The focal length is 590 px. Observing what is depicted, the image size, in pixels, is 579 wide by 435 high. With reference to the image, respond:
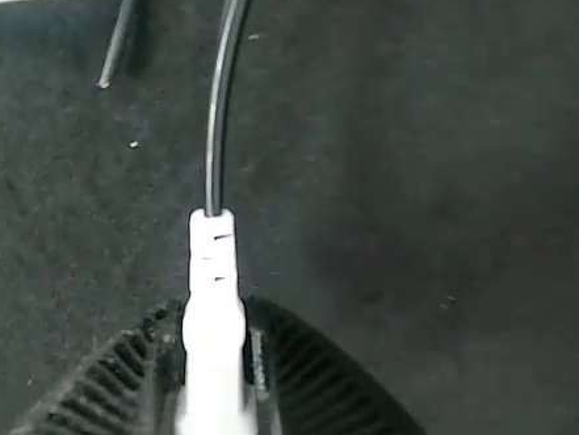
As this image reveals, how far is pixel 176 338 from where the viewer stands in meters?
0.118

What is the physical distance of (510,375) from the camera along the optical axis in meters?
0.184

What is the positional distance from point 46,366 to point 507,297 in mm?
136

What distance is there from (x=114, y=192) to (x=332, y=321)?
71 mm

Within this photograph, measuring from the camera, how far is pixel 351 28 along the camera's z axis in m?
0.140

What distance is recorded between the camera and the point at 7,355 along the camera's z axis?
171 millimetres

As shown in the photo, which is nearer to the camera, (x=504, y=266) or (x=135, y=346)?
(x=135, y=346)

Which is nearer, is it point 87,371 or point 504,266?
point 87,371

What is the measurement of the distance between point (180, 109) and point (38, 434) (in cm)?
8.2

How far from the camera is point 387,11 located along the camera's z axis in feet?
0.455

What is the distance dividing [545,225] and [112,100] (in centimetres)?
11.6

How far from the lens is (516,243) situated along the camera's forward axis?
0.542ft

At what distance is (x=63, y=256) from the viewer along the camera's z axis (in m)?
0.159

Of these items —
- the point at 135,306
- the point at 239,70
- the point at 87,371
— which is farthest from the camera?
the point at 135,306

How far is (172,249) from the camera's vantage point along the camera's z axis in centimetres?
16.0

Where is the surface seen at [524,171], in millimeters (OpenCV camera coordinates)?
(59, -12, 157)

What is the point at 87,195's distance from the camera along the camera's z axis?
5.99 inches

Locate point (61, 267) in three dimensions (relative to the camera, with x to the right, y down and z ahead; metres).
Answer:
(-0.063, 0.014, 0.160)

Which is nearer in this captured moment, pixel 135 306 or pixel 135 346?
pixel 135 346

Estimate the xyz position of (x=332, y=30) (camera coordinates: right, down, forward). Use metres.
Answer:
(0.010, -0.043, 0.139)

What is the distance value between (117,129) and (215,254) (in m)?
0.047

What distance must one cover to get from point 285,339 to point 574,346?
10.5cm

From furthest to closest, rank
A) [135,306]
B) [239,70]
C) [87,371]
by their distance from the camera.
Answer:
[135,306] → [239,70] → [87,371]
